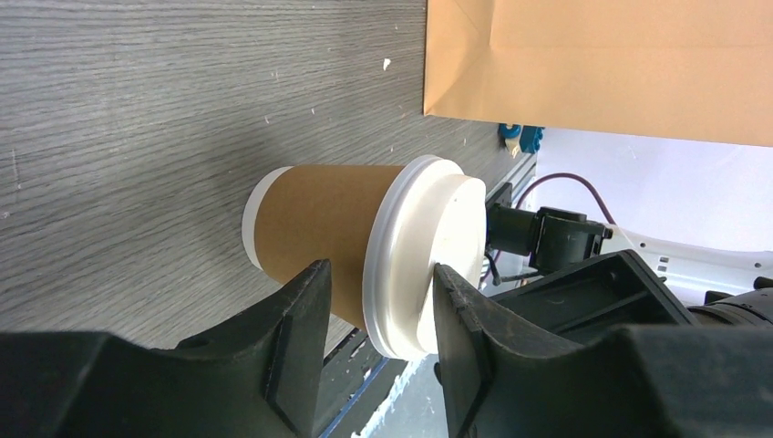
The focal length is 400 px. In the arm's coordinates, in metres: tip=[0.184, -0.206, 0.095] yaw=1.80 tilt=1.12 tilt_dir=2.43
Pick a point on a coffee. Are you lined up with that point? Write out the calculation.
Coffee: pixel (324, 228)
Going straight down, the gripper lands at: (322, 253)
Offset right in the image ≈ 0.000 m
Offset up in the image ≈ 0.010 m
Image right, in the arm's axes = (cos(yaw), sin(yaw)) = (cos(1.80), sin(1.80)) = (-0.227, 0.974)
Image up, in the arm's axes = (-sin(yaw), cos(yaw)) = (-0.974, -0.227)
Move = offset right × image right + offset up × image up = 0.000 × (-0.227, 0.974) + 0.010 × (-0.974, -0.227) = (-0.010, -0.002) m
Target = tip + move = (0.184, -0.206) + (-0.010, -0.002) = (0.174, -0.208) m
Length of the move = √((-0.010)² + (-0.002)²) = 0.010 m
Lined up (within 0.02 m)? 0.010 < 0.02, so yes
